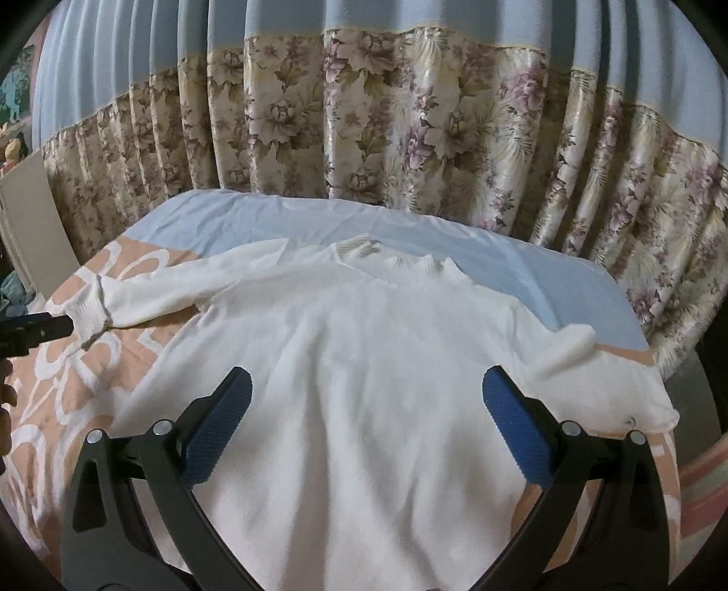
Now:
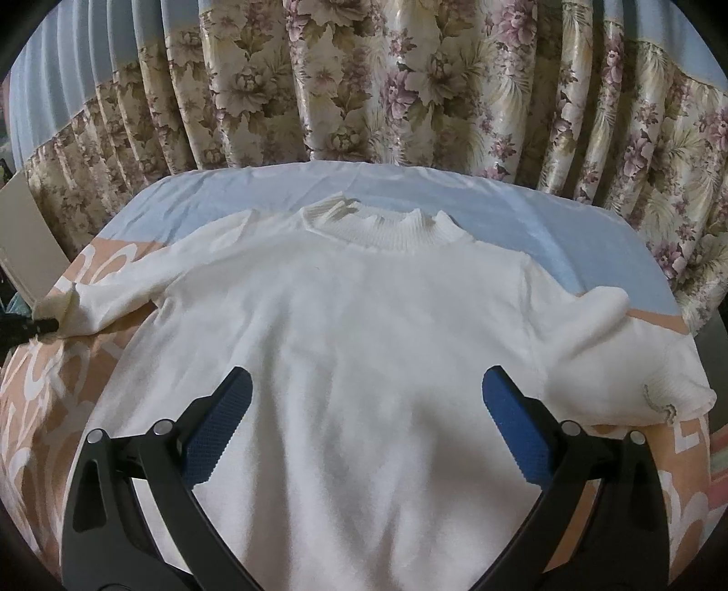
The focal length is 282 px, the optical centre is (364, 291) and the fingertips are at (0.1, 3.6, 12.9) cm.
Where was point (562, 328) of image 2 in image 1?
[541, 355]
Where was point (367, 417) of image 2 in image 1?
[392, 410]
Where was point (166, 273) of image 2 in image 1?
[213, 283]
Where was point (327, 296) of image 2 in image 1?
[359, 318]
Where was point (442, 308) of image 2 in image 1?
[449, 333]
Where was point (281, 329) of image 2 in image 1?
[323, 340]
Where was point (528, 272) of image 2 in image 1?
[516, 311]
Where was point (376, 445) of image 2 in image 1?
[399, 432]
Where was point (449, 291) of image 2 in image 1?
[454, 321]
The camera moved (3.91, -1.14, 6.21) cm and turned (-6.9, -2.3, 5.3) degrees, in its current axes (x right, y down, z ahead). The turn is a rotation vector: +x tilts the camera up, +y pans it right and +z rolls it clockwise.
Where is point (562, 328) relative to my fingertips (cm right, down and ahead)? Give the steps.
Same point in image 1: (541, 355)
Lens distortion: too large to triangulate
Depth by eye ≈ 18.7 cm
Right of the camera ≈ 16.2 cm
Down from the camera ≈ 3.1 cm
From the fingertips = (right, down, depth) − fingertips = (16.2, 3.1, 18.7) − (0.1, 3.6, 12.9) = (16.1, -0.5, 5.8) cm
Would closing now pinch that exact spot? no
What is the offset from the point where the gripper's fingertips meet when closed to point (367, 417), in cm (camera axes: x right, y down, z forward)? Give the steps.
Same point in image 1: (392, 410)
Lens distortion: small
Without the rotation = (392, 410) rotated by (6.9, 2.3, -5.3) degrees = (411, 369)
Parallax in y = 369 − 417 = -48 px
Pixels from centre = 369 − 291 = 78 px
Depth = (focal length × move down − pixels from centre × move ahead) ÷ parallax = (282 × (-1.14) − 78 × 6.21) ÷ (-48) = (-321.48 − 484.38) ÷ (-48) = -805.86 ÷ (-48) = 16.8 cm
Right of the camera ≈ 0.2 cm
Down from the camera ≈ 8.1 cm
From the fingertips = (right, down, depth) − fingertips = (0.2, 8.1, 16.8) − (0.1, 3.6, 12.9) = (0.1, 4.5, 3.9) cm
Would closing now pinch that exact spot? no
